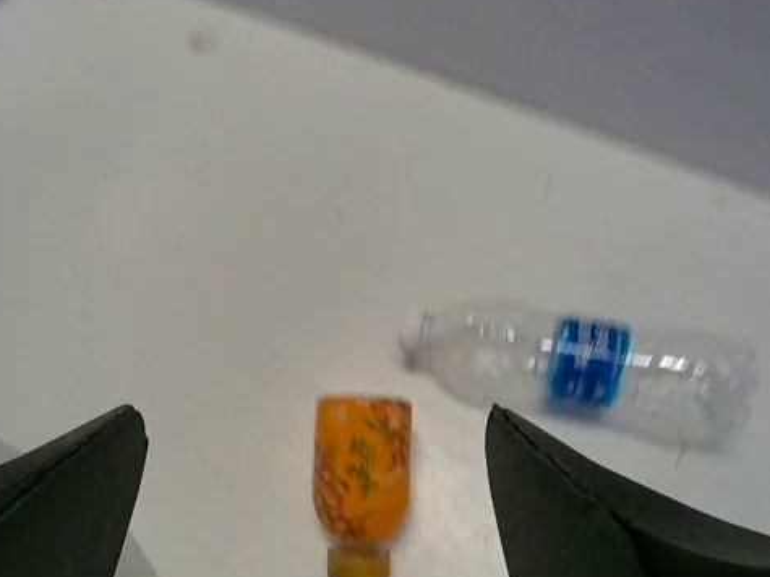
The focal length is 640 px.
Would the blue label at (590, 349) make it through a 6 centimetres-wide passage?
Yes
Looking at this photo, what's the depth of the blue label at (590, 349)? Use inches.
15.9
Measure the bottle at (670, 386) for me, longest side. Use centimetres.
23.4
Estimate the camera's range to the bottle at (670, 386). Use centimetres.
39.4
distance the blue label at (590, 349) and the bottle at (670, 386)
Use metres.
0.053
